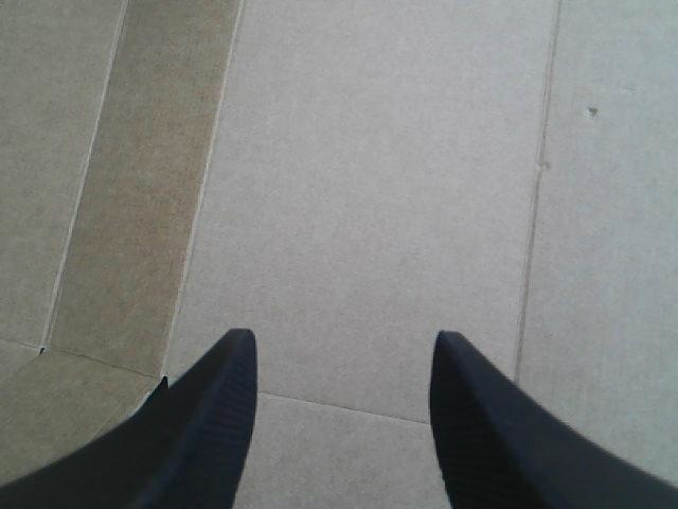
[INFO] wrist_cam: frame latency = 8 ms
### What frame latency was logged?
8 ms

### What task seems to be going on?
The gripper seems to be positioned over creased cardboard, perhaps to fold or handle it, though the exact task isn't clear.

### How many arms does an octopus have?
An octopus has eight arms.

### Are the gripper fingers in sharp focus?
No, the dark fingers at the bottom look soft and blurry.

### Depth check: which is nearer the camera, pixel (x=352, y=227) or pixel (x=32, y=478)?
Pixel (x=32, y=478)

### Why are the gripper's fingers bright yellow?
They aren't yellow; the gripper's fingers are black.

